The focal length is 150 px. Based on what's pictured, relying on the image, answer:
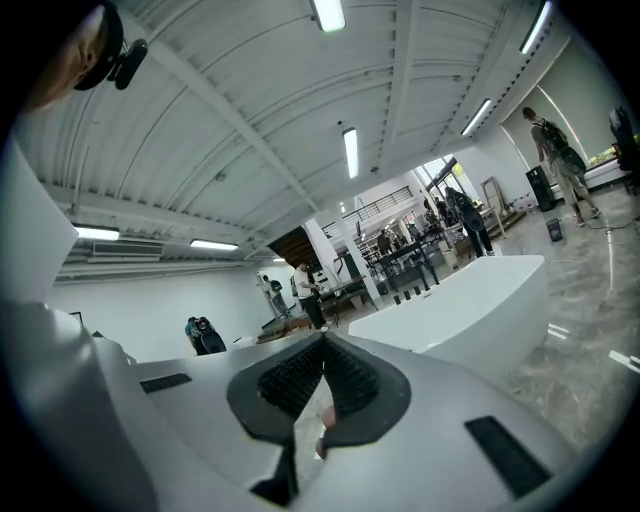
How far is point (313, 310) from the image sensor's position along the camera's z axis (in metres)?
3.052

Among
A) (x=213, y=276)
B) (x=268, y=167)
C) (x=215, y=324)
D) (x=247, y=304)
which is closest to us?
(x=268, y=167)

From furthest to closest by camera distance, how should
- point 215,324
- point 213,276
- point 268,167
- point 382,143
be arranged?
point 213,276
point 215,324
point 382,143
point 268,167

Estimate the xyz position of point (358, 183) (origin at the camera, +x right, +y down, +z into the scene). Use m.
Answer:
(0.903, -1.913, 3.584)

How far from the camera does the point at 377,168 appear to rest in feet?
8.660

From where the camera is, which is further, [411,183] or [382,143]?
[411,183]

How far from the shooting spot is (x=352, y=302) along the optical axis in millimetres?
3580

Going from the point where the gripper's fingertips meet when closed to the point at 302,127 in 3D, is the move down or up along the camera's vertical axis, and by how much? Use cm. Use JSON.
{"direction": "up", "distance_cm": 173.7}

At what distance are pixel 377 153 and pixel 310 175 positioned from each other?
1.506 metres

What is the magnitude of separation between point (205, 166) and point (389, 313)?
260.6cm

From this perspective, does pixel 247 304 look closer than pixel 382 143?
No

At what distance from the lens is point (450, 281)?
109.6 centimetres

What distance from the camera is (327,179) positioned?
297.5cm

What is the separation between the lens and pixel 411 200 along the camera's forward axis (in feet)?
15.710

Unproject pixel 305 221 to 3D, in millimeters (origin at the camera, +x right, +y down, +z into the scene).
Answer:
(-477, -995, 4006)

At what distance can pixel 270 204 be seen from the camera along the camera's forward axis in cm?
291.9

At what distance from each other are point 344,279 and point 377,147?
3293mm

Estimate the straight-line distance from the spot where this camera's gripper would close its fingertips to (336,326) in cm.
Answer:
321.7

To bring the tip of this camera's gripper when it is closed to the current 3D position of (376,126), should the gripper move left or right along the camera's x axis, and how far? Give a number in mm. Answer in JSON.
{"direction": "right", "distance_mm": 878}

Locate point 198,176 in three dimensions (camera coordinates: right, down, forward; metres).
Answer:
(-1.623, -1.066, 1.496)

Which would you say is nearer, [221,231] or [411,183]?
[221,231]

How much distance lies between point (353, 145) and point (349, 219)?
141.63 inches

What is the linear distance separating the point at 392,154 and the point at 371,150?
2.534 ft

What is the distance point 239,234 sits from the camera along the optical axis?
317.5cm

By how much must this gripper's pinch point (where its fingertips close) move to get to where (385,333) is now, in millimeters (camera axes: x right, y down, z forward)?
(431, 459, 819)

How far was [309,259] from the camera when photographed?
4.957 metres

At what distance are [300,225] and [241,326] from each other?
3424mm
